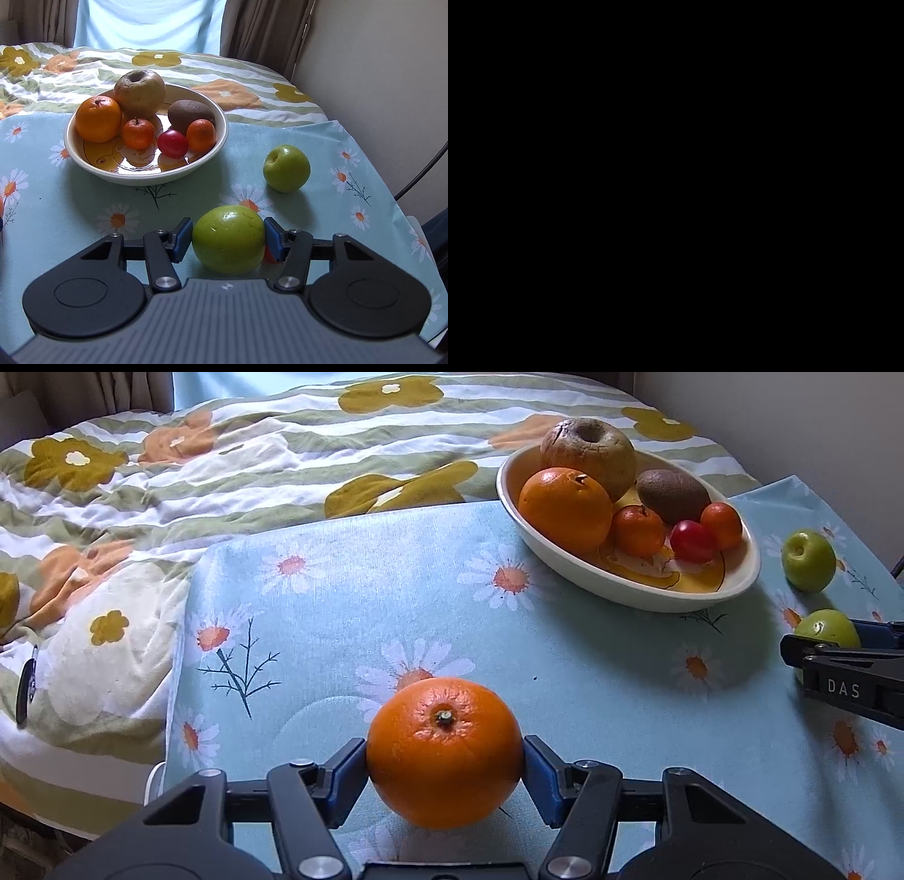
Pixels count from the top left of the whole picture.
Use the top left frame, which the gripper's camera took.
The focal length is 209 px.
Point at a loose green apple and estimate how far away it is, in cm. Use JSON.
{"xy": [286, 168], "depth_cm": 21.2}
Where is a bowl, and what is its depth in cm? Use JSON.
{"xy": [146, 176], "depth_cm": 16.5}
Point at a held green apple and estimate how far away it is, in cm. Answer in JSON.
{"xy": [228, 238], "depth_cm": 11.7}
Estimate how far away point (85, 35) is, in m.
1.019
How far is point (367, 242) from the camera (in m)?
0.208
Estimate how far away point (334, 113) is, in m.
0.961
